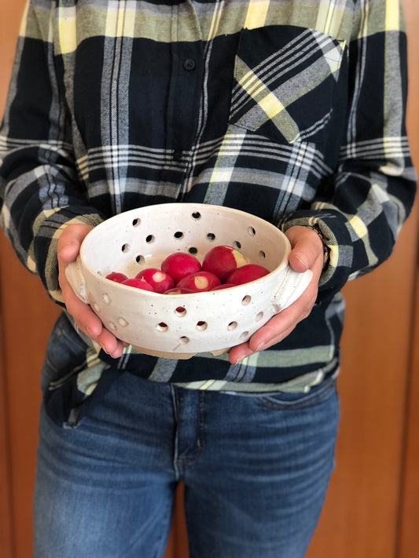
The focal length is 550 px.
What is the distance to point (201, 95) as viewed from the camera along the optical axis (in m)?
0.71

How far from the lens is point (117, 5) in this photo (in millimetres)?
711

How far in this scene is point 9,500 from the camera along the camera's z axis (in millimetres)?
1357

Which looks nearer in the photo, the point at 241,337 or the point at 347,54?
the point at 241,337

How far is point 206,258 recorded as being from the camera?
61 centimetres

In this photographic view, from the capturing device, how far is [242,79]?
2.27 ft

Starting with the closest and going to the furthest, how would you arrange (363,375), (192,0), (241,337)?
(241,337)
(192,0)
(363,375)

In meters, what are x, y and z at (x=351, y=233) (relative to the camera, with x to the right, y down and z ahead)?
(0.18, -0.06, 0.68)

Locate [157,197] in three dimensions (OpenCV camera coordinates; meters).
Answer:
(-0.07, -0.11, 0.73)

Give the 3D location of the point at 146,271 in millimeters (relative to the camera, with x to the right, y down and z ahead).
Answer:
(-67, -8, 583)

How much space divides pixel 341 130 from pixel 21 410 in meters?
0.99

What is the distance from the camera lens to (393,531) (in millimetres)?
1208

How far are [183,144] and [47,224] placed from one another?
0.20 meters

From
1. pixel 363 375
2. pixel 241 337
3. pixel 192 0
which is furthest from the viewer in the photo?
pixel 363 375

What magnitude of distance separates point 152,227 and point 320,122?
0.85 ft

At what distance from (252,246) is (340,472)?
2.55ft

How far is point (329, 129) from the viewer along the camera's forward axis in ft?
2.38

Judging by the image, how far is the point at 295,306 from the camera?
55cm

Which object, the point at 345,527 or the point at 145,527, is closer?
the point at 145,527

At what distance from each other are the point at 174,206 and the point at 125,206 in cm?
12

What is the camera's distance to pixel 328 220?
0.64 metres

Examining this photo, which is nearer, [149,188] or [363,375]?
[149,188]

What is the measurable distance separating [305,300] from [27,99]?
50 centimetres
